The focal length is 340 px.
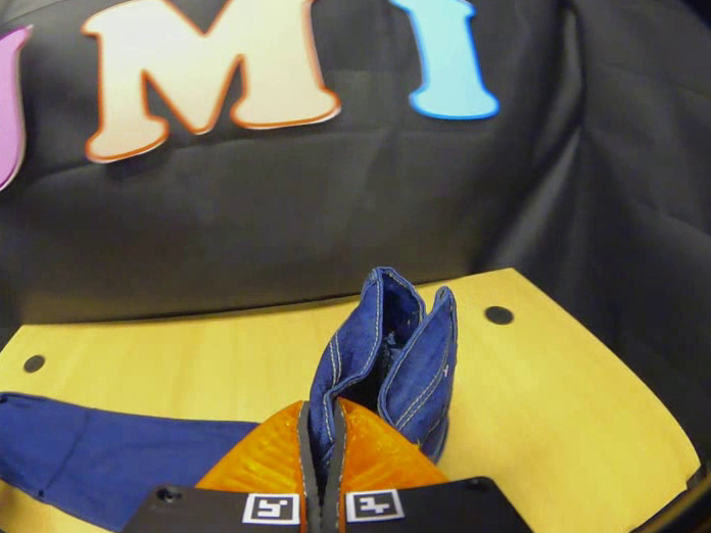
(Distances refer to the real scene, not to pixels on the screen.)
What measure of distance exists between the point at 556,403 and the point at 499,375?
10.3cm

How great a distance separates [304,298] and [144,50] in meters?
0.492

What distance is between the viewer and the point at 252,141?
0.381 meters

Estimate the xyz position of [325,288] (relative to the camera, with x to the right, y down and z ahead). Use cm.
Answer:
(-4.9, 4.1, 53.9)

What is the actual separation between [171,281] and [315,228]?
0.804 ft

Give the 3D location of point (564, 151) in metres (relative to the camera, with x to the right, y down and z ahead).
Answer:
(0.457, -0.272, 0.559)

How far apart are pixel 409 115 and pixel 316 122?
151 mm

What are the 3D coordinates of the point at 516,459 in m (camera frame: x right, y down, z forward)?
(0.193, 0.250, 0.281)

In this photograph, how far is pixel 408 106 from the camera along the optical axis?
0.438m

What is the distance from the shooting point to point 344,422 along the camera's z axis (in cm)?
11.1

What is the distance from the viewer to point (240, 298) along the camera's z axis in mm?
501

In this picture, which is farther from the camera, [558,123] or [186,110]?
[558,123]

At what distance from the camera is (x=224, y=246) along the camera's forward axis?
45.1 centimetres

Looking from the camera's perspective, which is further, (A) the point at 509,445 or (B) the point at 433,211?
(B) the point at 433,211

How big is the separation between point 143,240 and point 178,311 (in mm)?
149

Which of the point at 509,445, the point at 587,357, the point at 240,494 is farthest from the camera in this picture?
the point at 587,357

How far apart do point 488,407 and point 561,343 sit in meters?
0.210

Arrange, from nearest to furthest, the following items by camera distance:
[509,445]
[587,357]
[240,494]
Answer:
[240,494] → [509,445] → [587,357]

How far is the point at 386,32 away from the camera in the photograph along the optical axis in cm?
36.7

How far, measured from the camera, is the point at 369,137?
1.439 ft

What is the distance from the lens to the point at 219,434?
284 mm

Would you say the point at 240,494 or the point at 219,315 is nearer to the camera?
the point at 240,494

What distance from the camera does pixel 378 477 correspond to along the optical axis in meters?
0.077
